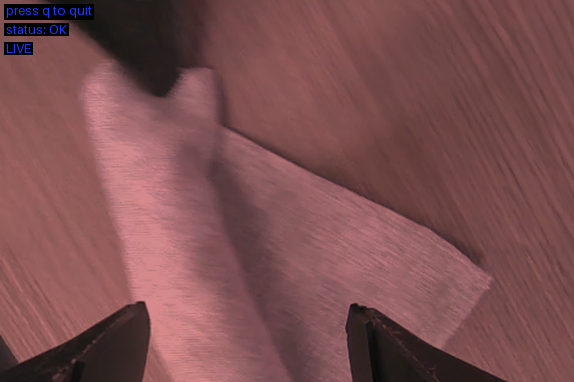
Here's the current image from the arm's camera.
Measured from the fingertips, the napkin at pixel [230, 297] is 0.041 meters away.
